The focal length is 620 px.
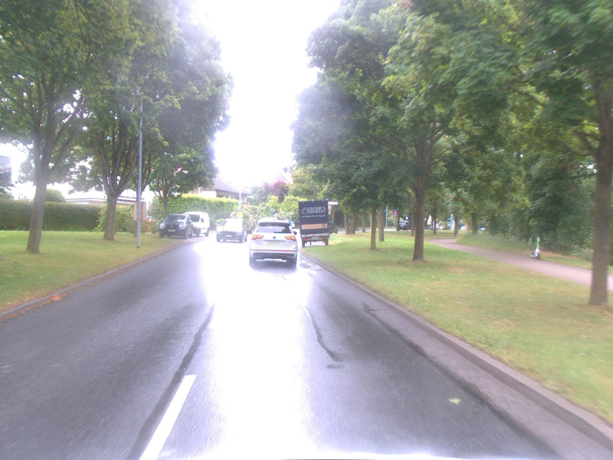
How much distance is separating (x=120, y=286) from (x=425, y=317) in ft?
27.1

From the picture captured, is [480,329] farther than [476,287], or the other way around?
[476,287]

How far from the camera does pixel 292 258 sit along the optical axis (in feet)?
73.8

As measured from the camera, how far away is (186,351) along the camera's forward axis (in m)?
7.73

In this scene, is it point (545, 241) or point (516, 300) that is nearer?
point (516, 300)

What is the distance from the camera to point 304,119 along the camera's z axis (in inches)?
780

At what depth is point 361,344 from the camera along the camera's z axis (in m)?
8.05

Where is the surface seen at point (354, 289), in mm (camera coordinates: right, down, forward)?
(1186, 1379, 15058)

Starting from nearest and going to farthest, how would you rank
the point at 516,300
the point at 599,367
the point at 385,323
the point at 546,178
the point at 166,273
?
the point at 599,367 < the point at 385,323 < the point at 516,300 < the point at 166,273 < the point at 546,178

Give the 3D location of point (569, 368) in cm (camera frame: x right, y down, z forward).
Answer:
(246, 123, 572)

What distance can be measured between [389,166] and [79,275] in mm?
9322

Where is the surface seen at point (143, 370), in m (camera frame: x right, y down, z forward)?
(-1.73, 1.42, 6.64)

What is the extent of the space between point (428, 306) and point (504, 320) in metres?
1.69

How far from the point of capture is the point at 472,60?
344 inches

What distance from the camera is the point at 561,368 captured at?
5.90m

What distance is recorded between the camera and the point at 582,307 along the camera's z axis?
10.3 m

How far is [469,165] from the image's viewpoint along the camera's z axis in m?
18.9

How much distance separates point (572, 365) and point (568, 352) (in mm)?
904

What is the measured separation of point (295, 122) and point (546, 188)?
15850 millimetres

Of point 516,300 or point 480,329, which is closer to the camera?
point 480,329

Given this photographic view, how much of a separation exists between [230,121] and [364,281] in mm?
18577

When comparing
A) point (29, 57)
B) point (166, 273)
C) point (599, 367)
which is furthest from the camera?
point (166, 273)

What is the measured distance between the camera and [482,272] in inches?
738
